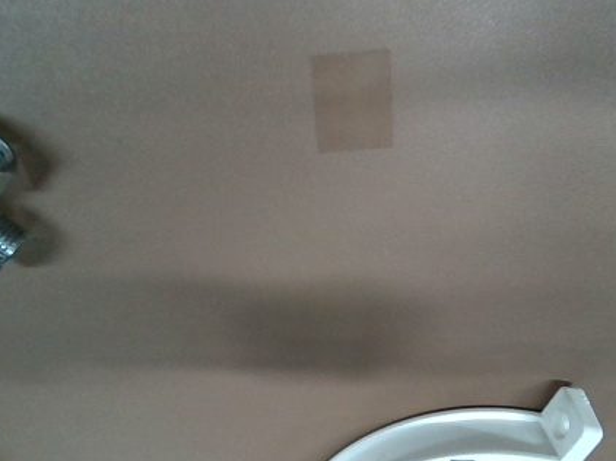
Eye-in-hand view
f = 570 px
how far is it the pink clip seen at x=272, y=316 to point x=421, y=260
The camera can't see the pink clip from here.
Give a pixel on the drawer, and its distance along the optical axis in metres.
I'd need a view that shows the drawer, and this one doesn't.
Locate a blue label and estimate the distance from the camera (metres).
No blue label in view, so I can't say.
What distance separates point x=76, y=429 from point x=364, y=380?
Around 0.118 m, point to point.
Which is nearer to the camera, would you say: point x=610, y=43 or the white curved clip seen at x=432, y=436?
The nearer one is point x=610, y=43.
